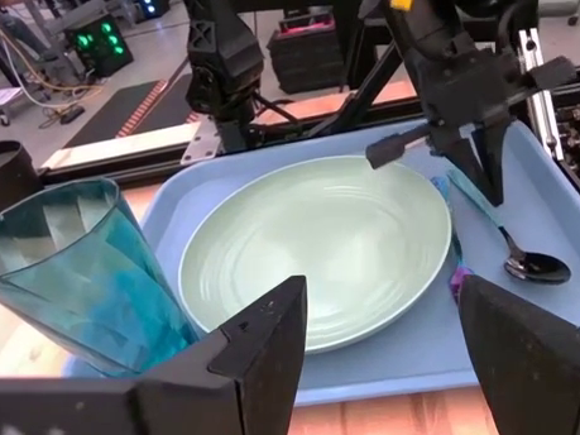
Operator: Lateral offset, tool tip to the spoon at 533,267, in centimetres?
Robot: Right by 13.8 centimetres
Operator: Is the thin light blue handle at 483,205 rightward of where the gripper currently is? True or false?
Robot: True
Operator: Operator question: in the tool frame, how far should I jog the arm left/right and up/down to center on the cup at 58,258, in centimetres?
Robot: Left by 16.1 centimetres and down by 3.2 centimetres
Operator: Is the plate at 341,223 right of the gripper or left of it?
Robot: Left
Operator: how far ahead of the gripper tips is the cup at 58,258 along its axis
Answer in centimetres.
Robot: 9.7 centimetres
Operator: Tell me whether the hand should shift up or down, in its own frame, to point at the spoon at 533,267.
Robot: Down
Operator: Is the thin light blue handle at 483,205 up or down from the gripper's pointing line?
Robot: Down
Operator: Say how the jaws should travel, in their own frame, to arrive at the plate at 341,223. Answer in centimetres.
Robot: Left by 1.6 centimetres, down by 8.2 centimetres and forward by 29.9 centimetres
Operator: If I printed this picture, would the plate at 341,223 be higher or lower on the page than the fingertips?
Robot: Higher
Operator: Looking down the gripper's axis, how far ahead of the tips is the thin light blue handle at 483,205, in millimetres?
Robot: 290 millimetres
